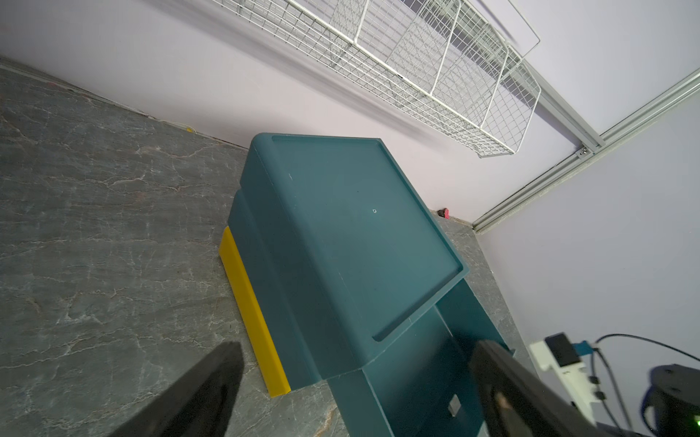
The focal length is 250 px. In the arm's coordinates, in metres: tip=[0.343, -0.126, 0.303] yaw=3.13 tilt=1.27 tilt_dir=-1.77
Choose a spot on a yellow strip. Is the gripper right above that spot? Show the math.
Yellow strip: at (256, 326)
Going straight down, the gripper lands at: (221, 421)
Gap right in the image ≈ 0.004 m
Gap up in the image ≈ 0.082 m
Image right, in the arm's axes = (cos(yaw), sin(yaw)) = (cos(3.13), sin(3.13)) = (-1.000, 0.012)
Image up, in the arm's axes = (-sin(yaw), cos(yaw)) = (-0.012, -1.000)
Move = gap right × image right + gap up × image up = 0.004 × (-1.000, 0.012) + 0.082 × (-0.012, -1.000) = (-0.005, -0.082) m
New position = tip + move = (0.343, -0.126) + (-0.005, -0.082) = (0.338, -0.208) m
Length of the move = √((-0.005)² + (-0.082)²) = 0.082 m
Lined up (within 0.02 m)? 0.082 ≥ 0.02, so no
